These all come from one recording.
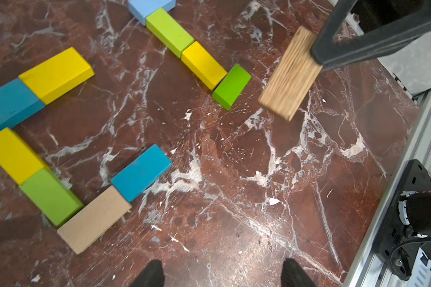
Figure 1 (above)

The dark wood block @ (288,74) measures 0.029 m across.
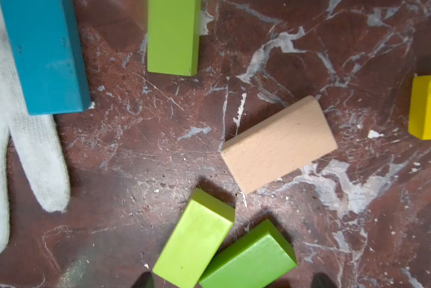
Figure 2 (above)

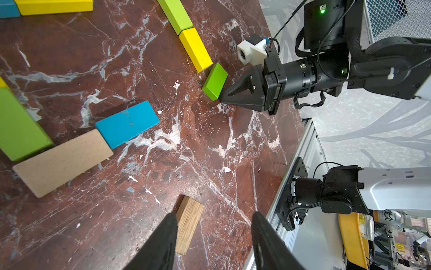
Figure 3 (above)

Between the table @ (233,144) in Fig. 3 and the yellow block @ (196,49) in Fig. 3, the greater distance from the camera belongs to the table.
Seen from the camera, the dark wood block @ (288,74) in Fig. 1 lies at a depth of 0.147 m.
